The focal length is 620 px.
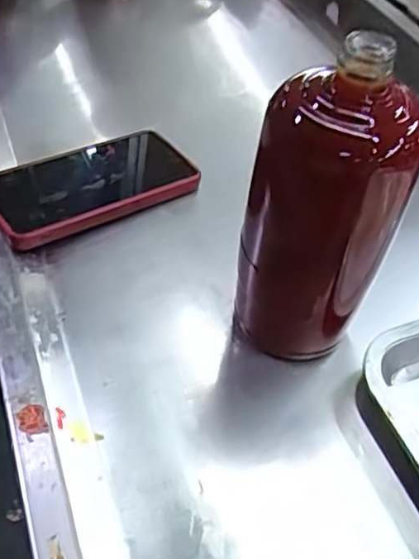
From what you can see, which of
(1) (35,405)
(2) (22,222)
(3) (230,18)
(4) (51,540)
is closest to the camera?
(4) (51,540)

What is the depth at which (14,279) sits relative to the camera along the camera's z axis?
42.6 cm

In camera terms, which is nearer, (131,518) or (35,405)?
(131,518)

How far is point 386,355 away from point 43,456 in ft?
0.705

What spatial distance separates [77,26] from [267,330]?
63.5 centimetres

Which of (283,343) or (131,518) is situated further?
(283,343)

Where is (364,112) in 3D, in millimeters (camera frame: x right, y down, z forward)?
(74, -80, 306)

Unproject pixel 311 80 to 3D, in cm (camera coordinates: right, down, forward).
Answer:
(5.1, -10.0, 32.0)

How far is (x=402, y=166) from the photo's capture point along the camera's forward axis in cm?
31.6

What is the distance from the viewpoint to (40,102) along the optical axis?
92.3cm

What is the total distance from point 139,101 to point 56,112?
14.7cm

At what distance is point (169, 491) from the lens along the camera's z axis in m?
0.332

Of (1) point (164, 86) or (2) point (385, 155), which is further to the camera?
(1) point (164, 86)

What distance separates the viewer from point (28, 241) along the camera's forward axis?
0.439 metres

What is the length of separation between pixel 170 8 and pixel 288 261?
70.4 centimetres

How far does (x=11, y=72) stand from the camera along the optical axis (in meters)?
0.844

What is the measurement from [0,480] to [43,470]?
2.567ft

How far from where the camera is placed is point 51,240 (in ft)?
1.487

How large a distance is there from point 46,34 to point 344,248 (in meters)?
0.650

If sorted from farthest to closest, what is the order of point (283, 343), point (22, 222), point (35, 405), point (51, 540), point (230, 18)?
point (230, 18), point (22, 222), point (283, 343), point (35, 405), point (51, 540)

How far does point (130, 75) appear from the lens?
98.9 cm

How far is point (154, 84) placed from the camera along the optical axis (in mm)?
1031

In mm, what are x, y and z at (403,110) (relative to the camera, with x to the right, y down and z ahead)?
(92, -80, 304)
